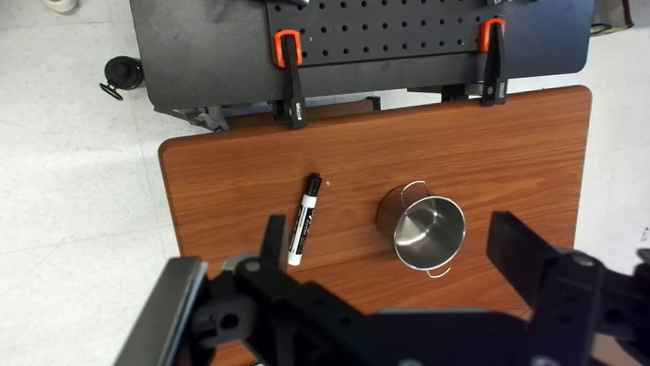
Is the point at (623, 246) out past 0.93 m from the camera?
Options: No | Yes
Yes
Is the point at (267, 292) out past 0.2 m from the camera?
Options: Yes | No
No
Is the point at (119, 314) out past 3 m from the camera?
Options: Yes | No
No
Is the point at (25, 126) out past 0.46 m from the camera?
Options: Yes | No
Yes
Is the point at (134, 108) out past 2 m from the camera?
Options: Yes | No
No
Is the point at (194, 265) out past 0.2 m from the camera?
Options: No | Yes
No
